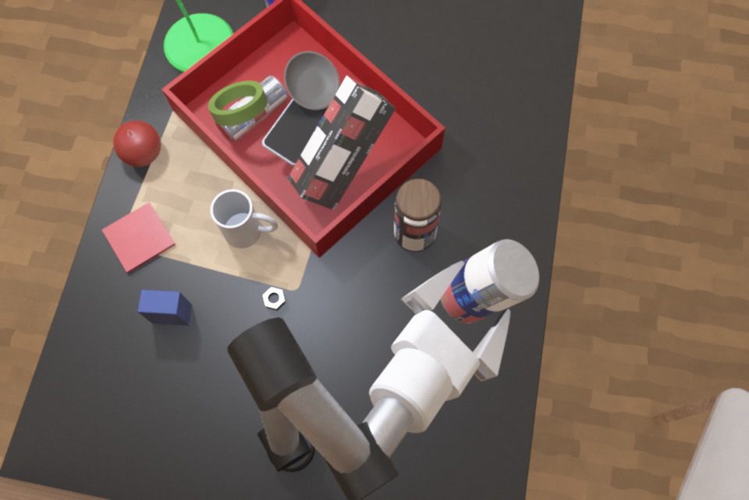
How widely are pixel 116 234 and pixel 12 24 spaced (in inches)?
65.07

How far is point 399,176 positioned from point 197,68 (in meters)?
0.411

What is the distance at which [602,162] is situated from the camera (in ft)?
7.484

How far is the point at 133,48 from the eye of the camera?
2.446 m

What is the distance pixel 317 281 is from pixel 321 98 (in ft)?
1.079

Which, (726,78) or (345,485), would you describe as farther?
(726,78)

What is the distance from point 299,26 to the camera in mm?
1392

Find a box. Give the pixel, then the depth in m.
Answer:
(340, 144), 1.152 m

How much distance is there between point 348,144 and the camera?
115.9 cm

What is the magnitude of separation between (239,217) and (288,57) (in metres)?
0.335

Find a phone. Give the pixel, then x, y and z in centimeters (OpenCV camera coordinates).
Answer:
(292, 131), at (-14.2, -20.5, 125.5)

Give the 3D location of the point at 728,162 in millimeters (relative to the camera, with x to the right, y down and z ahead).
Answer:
(1114, -276, 2276)

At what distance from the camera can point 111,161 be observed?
1.304 metres

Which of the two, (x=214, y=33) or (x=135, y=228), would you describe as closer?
(x=135, y=228)

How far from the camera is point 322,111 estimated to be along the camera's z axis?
1.285 m

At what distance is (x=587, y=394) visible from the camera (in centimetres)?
204.0

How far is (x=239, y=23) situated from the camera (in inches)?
55.11

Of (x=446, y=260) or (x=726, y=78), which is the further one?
(x=726, y=78)

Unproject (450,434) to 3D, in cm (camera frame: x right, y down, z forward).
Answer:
(12.0, 29.0, 113.6)
